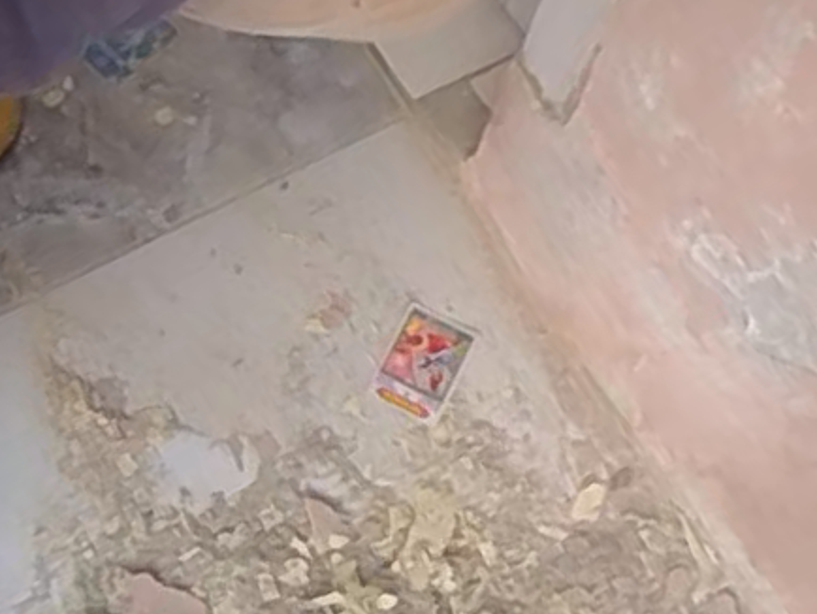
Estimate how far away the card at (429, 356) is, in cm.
65.2
